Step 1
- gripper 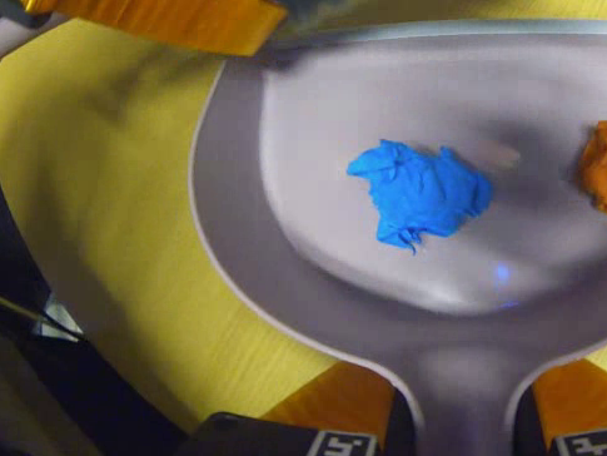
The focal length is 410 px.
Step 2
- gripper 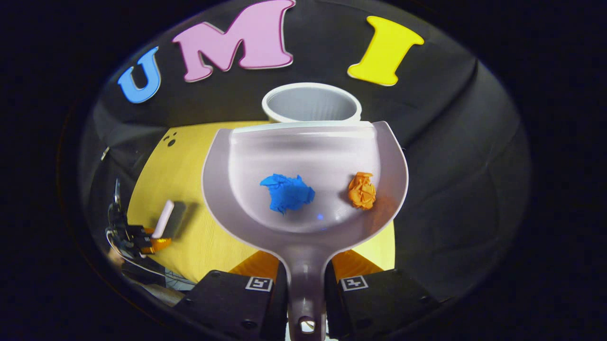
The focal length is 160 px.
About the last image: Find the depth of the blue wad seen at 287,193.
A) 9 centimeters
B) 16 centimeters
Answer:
B
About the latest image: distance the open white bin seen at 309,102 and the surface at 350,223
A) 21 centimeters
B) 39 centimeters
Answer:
B
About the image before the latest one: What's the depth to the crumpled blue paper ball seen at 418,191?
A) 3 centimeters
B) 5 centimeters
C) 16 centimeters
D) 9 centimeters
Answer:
C
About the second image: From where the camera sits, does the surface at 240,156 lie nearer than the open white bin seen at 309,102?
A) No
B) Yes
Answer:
B
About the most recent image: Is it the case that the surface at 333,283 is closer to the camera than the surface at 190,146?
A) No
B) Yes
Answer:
B
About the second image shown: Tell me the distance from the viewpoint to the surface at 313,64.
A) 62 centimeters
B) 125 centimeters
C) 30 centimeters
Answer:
C
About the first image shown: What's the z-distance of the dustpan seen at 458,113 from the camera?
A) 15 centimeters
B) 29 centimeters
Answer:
A
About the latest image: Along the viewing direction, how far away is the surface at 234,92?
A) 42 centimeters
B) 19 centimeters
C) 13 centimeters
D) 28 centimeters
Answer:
A
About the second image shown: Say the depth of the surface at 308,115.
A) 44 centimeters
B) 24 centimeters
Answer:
A
